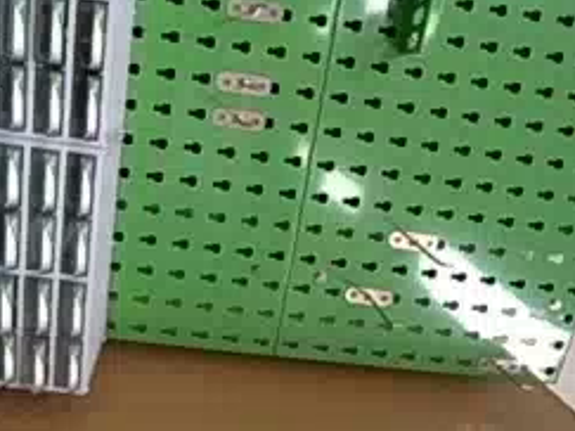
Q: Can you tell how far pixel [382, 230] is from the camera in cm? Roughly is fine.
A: Approx. 85 centimetres
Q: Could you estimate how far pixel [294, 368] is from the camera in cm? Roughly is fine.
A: Approx. 91 centimetres
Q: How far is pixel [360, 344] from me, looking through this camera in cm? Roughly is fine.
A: Approx. 91 centimetres
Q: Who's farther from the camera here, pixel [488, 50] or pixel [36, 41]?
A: Pixel [488, 50]
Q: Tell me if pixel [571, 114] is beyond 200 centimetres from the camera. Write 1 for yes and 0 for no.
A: 0
